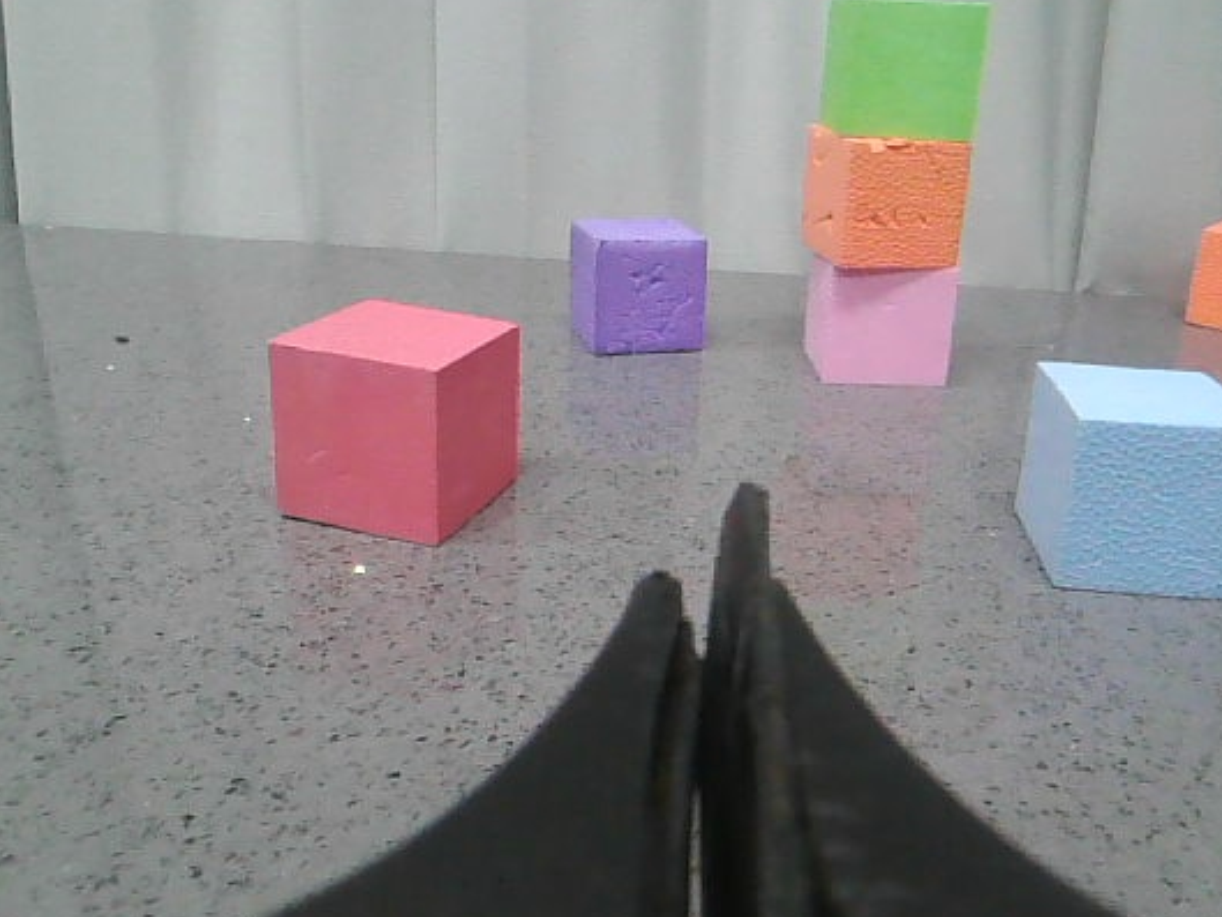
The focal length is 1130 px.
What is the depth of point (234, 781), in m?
0.256
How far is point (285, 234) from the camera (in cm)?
79.4
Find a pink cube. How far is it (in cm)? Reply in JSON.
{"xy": [393, 393], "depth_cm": 35.4}
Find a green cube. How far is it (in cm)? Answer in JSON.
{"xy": [902, 58], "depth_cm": 50.5}
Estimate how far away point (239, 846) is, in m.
0.237
